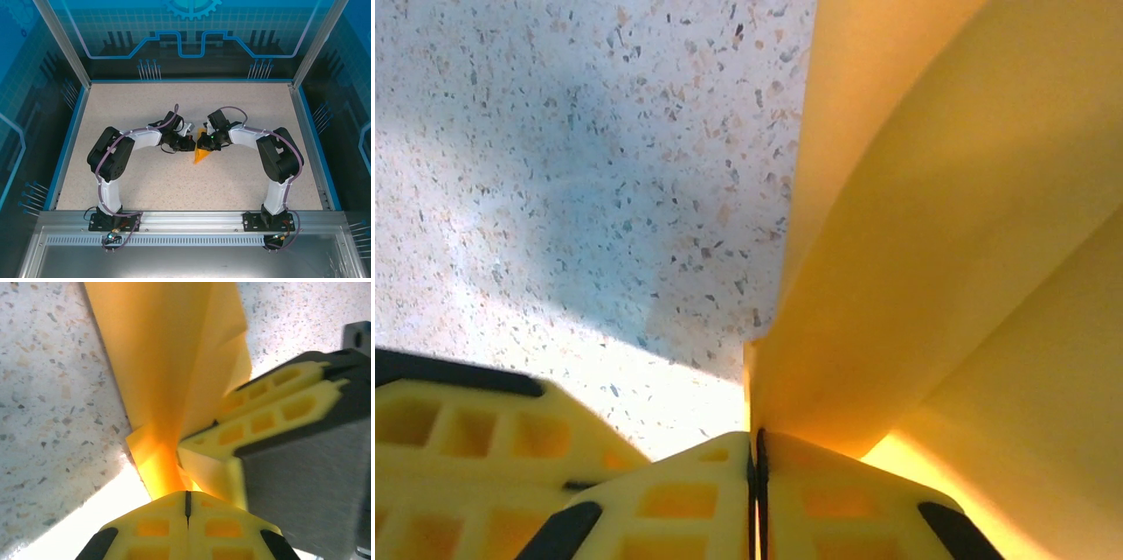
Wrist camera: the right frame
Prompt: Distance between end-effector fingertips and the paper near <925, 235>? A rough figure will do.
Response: ~5 cm

